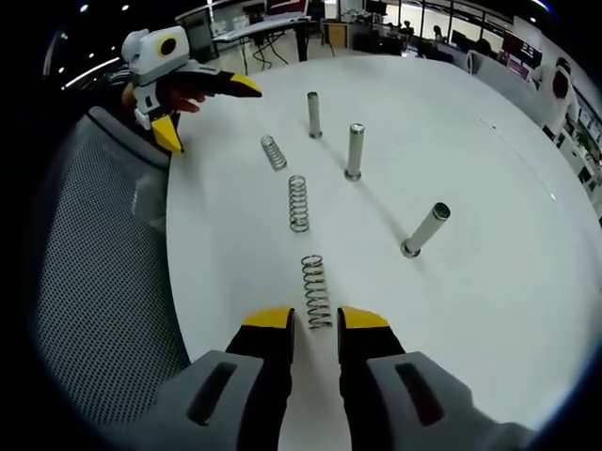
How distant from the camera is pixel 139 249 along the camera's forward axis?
162 mm

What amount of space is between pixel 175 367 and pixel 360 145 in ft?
0.85

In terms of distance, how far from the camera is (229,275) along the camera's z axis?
0.15 metres

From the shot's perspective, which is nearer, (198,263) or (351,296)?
(351,296)

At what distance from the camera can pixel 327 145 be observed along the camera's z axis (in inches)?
8.77

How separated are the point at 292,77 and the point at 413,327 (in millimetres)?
514

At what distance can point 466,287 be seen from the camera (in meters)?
0.12

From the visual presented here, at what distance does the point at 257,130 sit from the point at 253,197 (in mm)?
130

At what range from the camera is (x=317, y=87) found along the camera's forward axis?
13.00 inches

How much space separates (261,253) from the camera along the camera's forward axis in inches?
6.19

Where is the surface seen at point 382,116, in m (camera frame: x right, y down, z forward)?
(0.111, -0.160, 0.255)

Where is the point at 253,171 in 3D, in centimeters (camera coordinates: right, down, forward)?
(-6.1, -5.7, 21.0)

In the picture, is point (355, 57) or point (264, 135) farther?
point (355, 57)

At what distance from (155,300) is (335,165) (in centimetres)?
23.5

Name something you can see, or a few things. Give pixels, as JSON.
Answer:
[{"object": "mesh chair", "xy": [104, 262]}]

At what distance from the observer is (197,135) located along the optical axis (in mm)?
280

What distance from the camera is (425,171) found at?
19.0cm

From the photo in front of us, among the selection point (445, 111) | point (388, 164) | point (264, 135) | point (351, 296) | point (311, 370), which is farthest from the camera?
point (445, 111)
